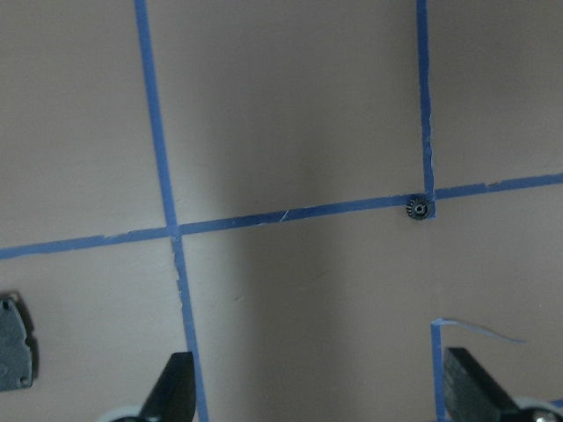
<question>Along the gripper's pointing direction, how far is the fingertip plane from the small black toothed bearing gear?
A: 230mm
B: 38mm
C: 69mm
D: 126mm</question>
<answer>A</answer>
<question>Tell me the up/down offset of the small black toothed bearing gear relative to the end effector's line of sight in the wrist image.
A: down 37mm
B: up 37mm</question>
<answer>B</answer>
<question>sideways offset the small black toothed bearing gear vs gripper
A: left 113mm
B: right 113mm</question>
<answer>B</answer>
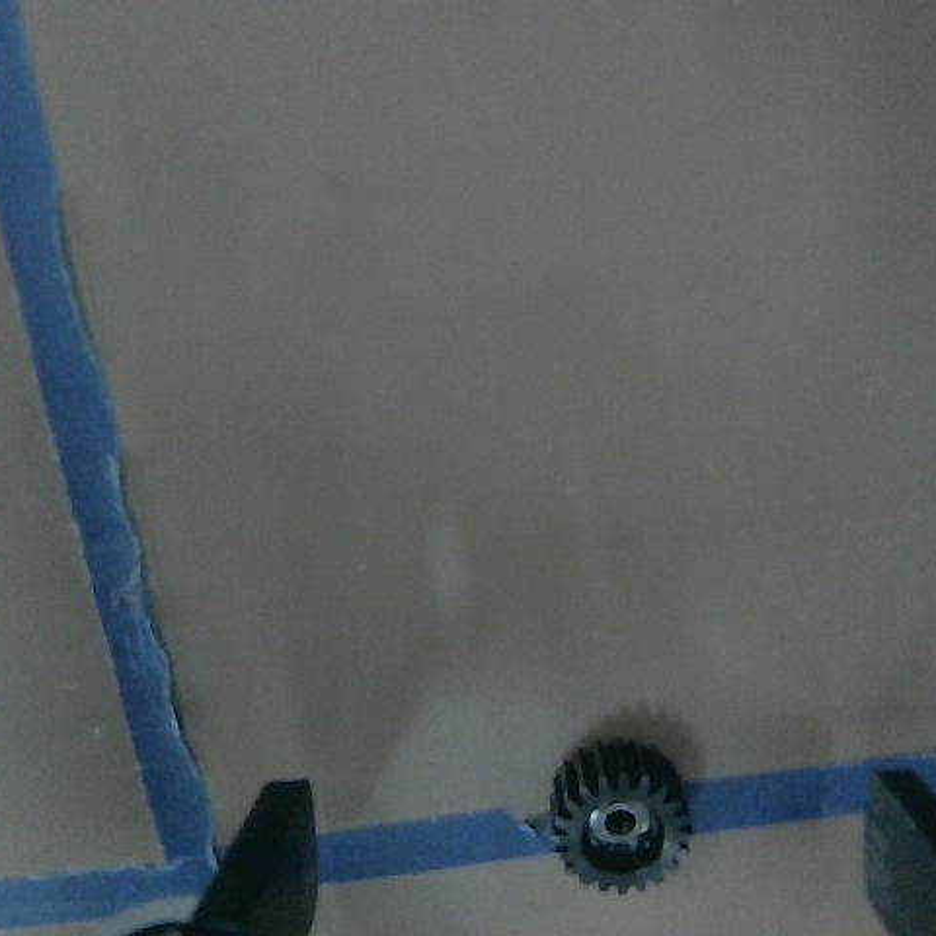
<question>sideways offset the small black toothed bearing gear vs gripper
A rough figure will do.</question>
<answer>right 5mm</answer>
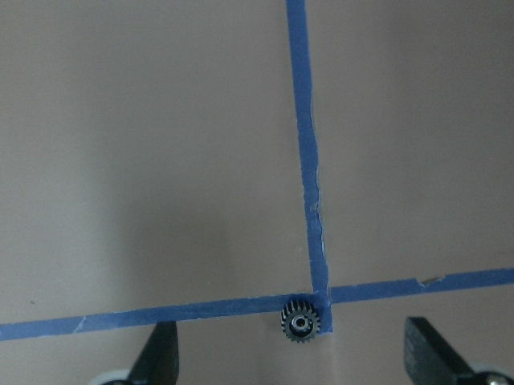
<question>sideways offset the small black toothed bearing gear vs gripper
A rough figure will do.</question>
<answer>right 10mm</answer>
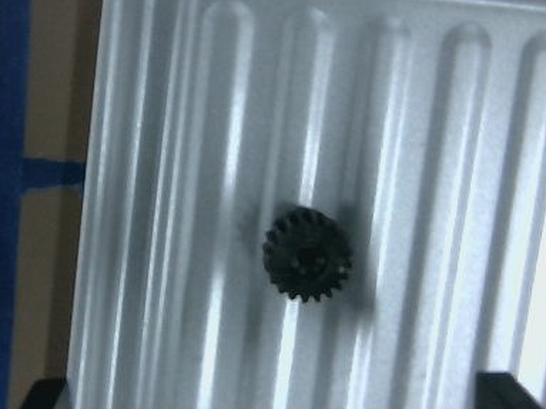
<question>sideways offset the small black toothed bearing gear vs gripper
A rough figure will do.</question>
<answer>right 10mm</answer>
